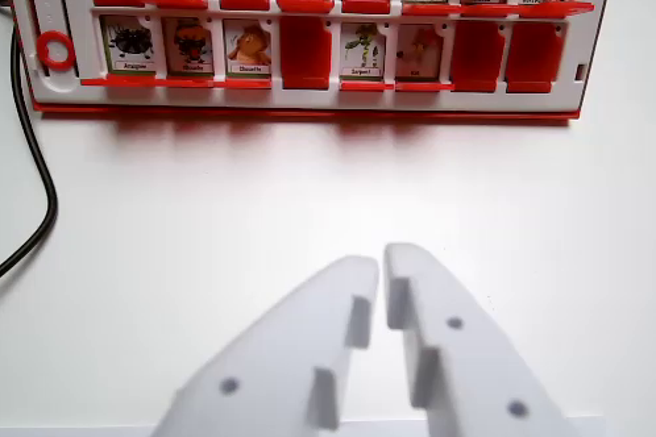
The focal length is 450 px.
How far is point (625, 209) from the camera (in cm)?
25.4
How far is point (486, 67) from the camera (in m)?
0.25
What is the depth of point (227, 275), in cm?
22.8
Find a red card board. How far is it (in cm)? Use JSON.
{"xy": [304, 108], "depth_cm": 26.0}
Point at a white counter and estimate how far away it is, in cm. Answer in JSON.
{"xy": [236, 203], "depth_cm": 24.5}
